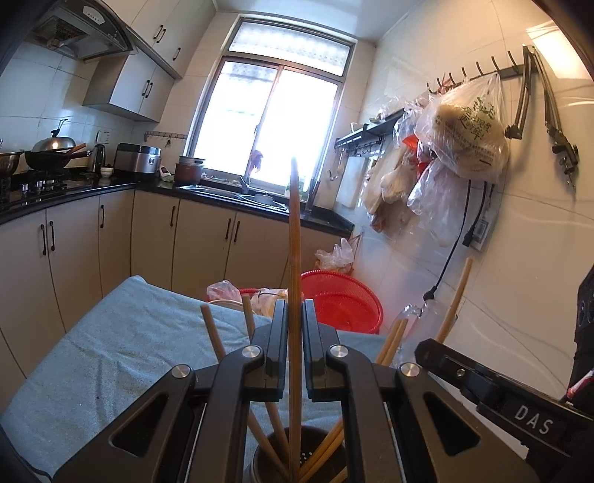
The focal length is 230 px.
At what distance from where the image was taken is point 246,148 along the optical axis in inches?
70.16

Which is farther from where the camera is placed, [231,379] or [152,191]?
[152,191]

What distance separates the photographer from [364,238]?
120.2 centimetres

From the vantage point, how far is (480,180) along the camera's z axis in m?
0.471

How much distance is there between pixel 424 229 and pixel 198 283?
1.336m

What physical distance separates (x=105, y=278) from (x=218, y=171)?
125.1cm

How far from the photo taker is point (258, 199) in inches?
59.58

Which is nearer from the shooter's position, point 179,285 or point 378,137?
point 378,137

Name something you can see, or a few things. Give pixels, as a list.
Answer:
- utensil holder (260, 463)

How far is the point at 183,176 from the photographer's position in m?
1.504

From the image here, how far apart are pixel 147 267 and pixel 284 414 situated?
4.897 feet

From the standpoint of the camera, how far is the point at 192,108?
1.522m

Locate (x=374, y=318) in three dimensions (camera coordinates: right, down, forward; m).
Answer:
(0.274, 0.245, 0.737)

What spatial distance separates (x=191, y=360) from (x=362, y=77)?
88.35 inches

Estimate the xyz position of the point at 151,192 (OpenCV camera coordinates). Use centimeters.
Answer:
(-89.9, -34.3, 119.3)

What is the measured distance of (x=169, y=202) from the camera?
1.227 meters

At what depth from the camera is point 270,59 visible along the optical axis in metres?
1.521

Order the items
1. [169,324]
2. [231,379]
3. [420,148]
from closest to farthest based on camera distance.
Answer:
1. [231,379]
2. [169,324]
3. [420,148]
